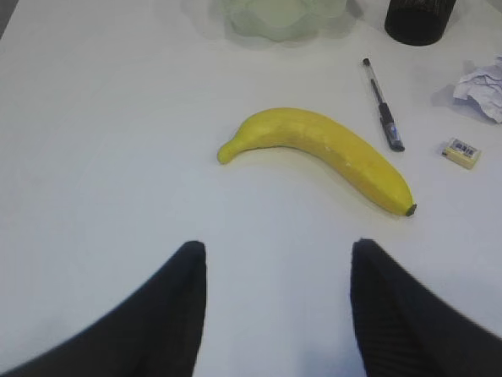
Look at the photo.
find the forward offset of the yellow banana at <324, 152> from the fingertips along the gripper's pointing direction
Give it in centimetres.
28.5 centimetres.

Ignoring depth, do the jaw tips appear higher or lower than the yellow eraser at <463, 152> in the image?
Lower.

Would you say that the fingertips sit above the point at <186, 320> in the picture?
Yes.

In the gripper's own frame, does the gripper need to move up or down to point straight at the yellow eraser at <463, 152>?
Down.

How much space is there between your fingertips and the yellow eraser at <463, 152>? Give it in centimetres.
36.6 centimetres.

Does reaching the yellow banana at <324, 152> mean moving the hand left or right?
Right.

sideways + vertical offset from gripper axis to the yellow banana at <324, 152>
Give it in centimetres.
5.0 centimetres to the right, 6.7 centimetres down.

